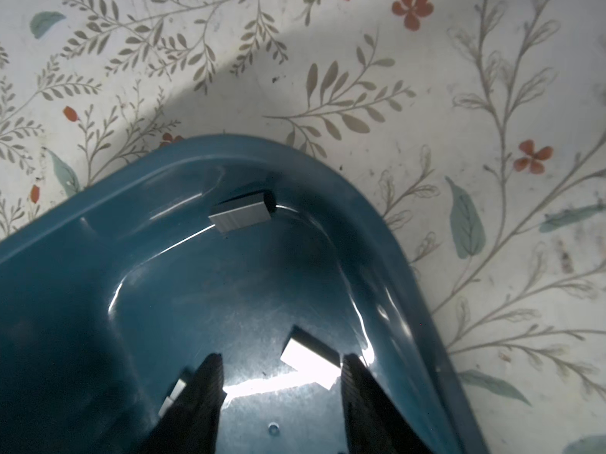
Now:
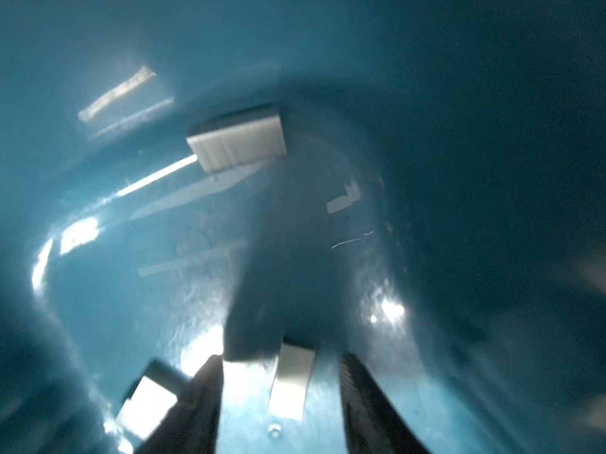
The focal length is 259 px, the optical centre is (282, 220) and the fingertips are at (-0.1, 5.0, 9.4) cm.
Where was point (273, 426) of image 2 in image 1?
[272, 424]
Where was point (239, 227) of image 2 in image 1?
[243, 269]
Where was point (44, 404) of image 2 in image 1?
[107, 401]
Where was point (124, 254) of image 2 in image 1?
[166, 290]
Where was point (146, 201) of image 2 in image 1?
[182, 254]
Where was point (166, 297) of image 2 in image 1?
[193, 320]
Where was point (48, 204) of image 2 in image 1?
[122, 258]
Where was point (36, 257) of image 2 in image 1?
[111, 293]
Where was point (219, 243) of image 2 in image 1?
[230, 280]
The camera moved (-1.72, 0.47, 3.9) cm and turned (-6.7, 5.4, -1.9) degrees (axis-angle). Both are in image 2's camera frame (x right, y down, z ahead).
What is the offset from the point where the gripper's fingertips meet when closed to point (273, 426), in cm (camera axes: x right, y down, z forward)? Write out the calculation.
Same point in image 1: (272, 424)
Lens distortion: small
Without the rotation = (272, 424) rotated by (6.7, -5.4, 1.9) degrees = (243, 380)
Parallax in y = 380 − 426 = -46 px
Pixels from centre = 380 − 220 = 160 px
Depth = (focal length × move down − pixels from centre × move ahead) / parallax = (259 × 0.47 − 160 × 3.9) / (-46) = (121.73 − 624) / (-46) = -502.27 / (-46) = 10.9 cm
Right of the camera ≈ -0.4 cm
Down from the camera ≈ 8.2 cm
From the fingertips = (right, down, depth) − fingertips = (-0.4, 8.2, 10.9) − (-0.1, 5.0, 9.4) = (-0.3, 3.2, 1.5) cm
Between the fingers? no
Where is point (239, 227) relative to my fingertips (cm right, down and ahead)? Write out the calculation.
Same point in image 1: (243, 269)
Lens distortion: small
Without the rotation = (243, 269) rotated by (6.7, -5.4, 1.9) degrees = (217, 237)
Parallax in x = 217 − 239 = -22 px
Pixels from centre = 217 − 282 = -65 px
Depth = (focal length × move right − pixels from centre × move ahead) / parallax = (259 × (-1.72) − (-65) × 3.9) / (-22) = (-445.48 − (-253.5)) / (-22) = -191.98 / (-22) = 8.7 cm
Right of the camera = (x − centre x) × depth / focal length = (239 − 282) × 8.7 / 259 = -1.4 cm
Down from the camera = (y − centre y) × depth / focal length = (227 − 220) × 8.7 / 259 = 0.2 cm
From the fingertips = (right, down, depth) − fingertips = (-1.4, 0.2, 8.7) − (-0.1, 5.0, 9.4) = (-1.3, -4.8, -0.7) cm
Between the fingers? no
